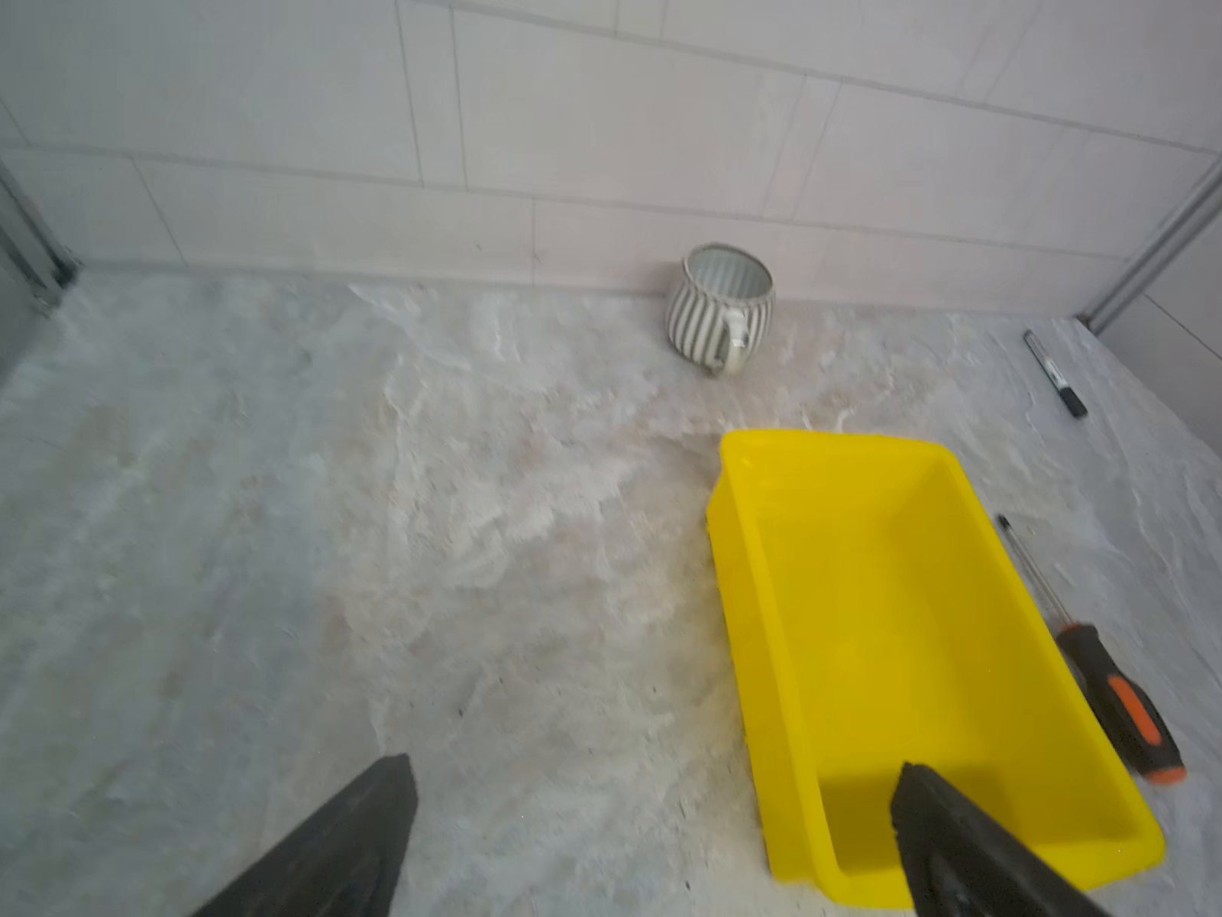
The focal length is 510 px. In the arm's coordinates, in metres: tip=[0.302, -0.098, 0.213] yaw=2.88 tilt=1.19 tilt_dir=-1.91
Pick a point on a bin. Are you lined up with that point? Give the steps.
Bin: at (746, 604)
Spot straight below the gripper: (588, 870)
Error right in the picture: about 0.074 m
Error up in the picture: about 0.108 m
Picture right, in the arm's axes = (cos(yaw), sin(yaw)) = (cos(2.88), sin(2.88)) = (-0.966, 0.259)
Picture up, in the arm's axes = (-sin(yaw), cos(yaw)) = (-0.259, -0.966)
Move = error right * picture right + error up * picture up = 0.074 * (-0.966, 0.259) + 0.108 * (-0.259, -0.966) = (-0.099, -0.085) m
Goal = tip + move = (0.302, -0.098) + (-0.099, -0.085) = (0.203, -0.183) m
Length of the move = sqrt((-0.099)^2 + (-0.085)^2) = 0.130 m
Lined up (within 0.02 m)? 0.130 >= 0.02, so no
